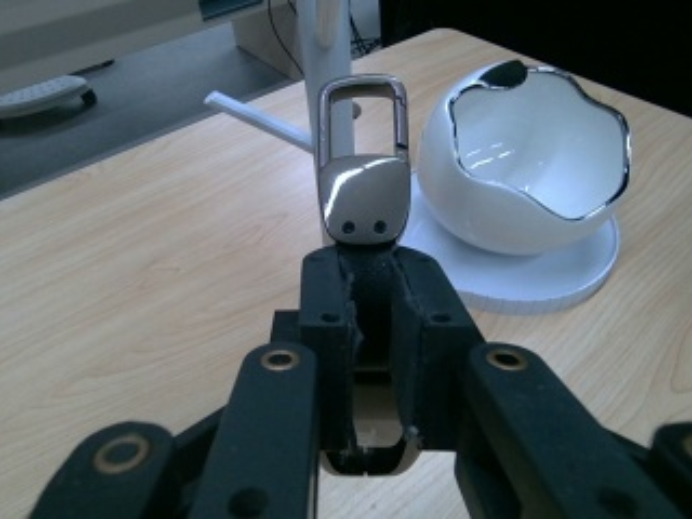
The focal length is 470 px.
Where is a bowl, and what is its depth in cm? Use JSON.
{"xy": [522, 154], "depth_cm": 35.6}
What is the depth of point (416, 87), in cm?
52.7
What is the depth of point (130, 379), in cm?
29.7
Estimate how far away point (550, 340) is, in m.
0.298
